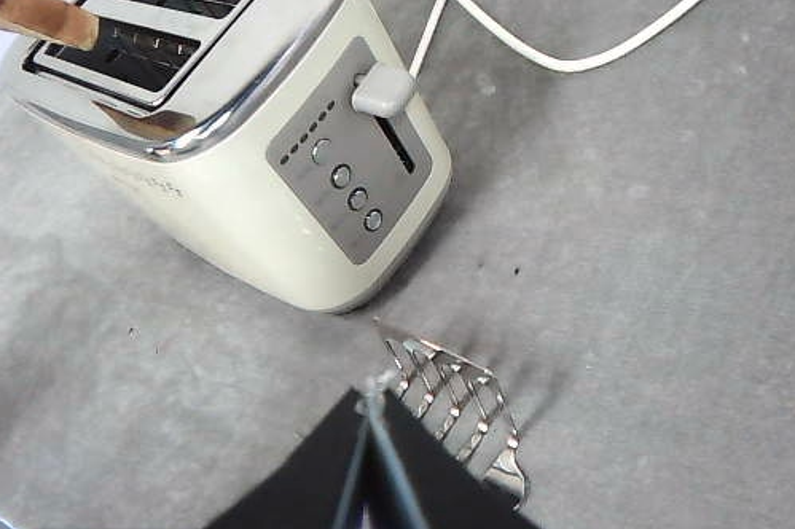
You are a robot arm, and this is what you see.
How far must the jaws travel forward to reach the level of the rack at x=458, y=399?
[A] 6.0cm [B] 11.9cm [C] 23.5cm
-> C
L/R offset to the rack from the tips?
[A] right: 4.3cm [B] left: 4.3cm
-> A
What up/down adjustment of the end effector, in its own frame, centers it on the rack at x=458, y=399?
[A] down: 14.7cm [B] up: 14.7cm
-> A
